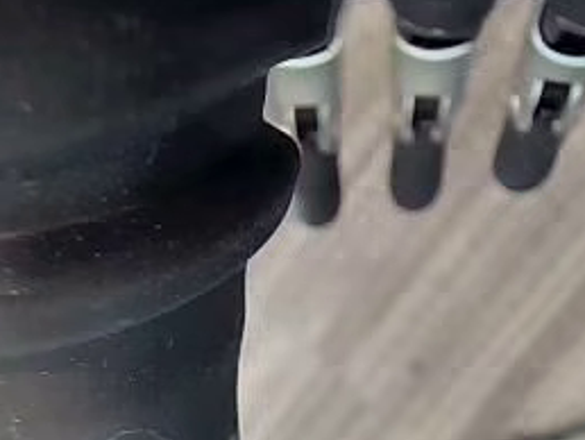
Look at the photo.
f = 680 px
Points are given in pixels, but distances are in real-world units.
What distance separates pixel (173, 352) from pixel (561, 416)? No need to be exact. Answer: 0.50 m
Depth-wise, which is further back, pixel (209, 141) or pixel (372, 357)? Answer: Pixel (372, 357)
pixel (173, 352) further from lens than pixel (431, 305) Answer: No
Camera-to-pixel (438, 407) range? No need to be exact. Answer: 0.53 m
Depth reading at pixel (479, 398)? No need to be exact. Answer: 0.52 m
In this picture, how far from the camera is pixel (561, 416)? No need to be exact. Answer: 0.49 m
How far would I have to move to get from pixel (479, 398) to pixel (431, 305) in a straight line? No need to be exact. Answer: 0.08 m
